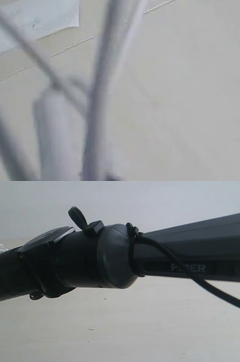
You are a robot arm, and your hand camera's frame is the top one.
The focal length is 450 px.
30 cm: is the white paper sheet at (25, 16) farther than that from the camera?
yes

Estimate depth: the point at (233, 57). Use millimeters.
The camera is 496 mm from the point at (233, 57).

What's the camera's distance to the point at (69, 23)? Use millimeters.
The depth is 642 mm.

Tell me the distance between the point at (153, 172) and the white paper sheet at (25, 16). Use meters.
Straight line: 0.382 m.

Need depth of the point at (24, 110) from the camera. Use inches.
It's about 21.1 in away.

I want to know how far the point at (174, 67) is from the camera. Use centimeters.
It's 51.3 cm away.

